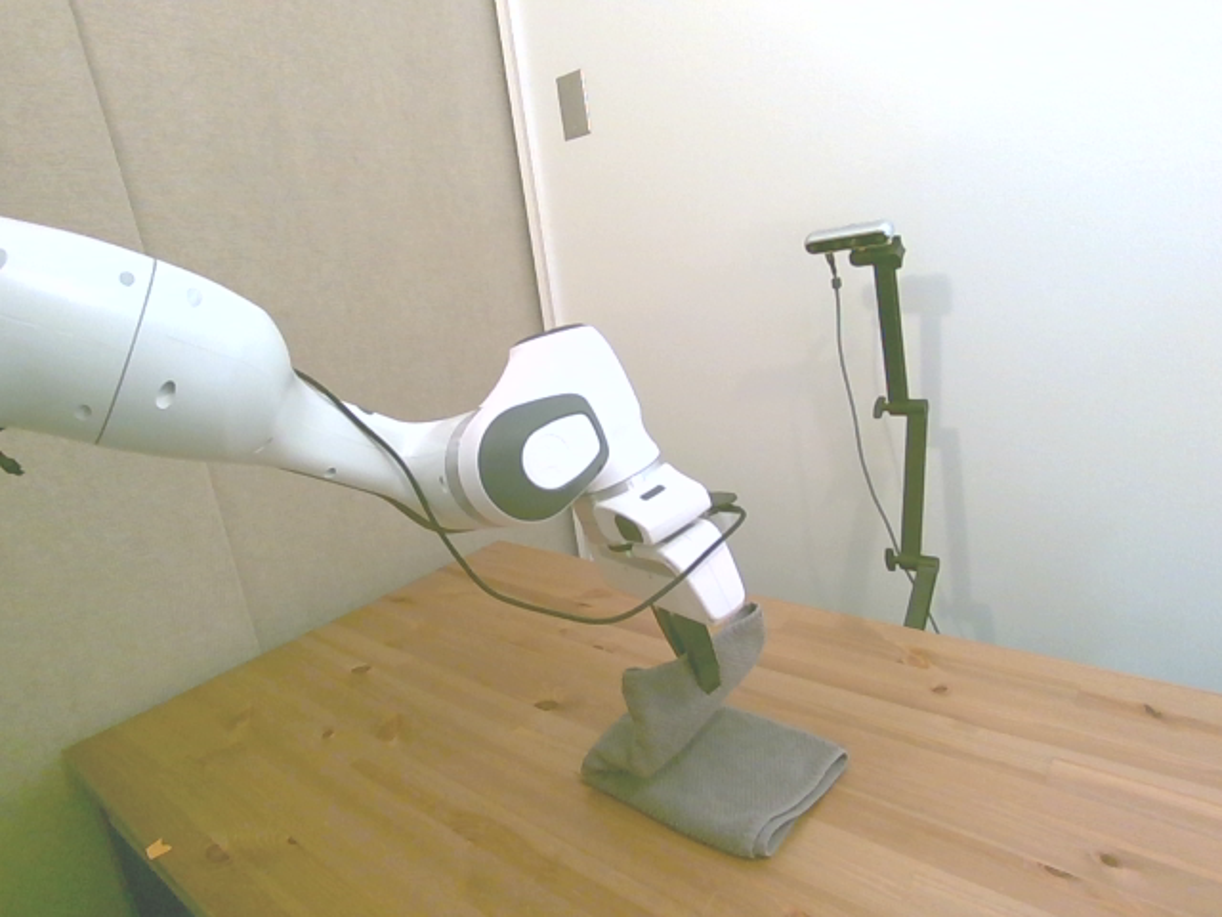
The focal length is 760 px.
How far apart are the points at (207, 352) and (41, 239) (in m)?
0.09
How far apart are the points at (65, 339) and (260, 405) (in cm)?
9.7
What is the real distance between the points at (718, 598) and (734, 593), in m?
0.01
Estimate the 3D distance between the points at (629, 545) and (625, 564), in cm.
5.4
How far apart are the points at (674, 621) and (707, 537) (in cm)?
12.1
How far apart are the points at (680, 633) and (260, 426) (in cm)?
38.7
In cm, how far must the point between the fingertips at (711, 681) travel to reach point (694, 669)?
2.4
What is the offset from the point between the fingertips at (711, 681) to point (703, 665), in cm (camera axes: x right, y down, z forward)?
-0.9, -1.9, -1.7
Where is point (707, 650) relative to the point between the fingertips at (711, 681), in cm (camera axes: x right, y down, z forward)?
-0.6, -3.2, -1.8
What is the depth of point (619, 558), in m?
0.69
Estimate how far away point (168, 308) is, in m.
0.40
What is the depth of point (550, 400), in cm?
55.6
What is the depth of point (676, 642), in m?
0.69
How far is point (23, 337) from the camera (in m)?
0.36
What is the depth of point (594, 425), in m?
0.57
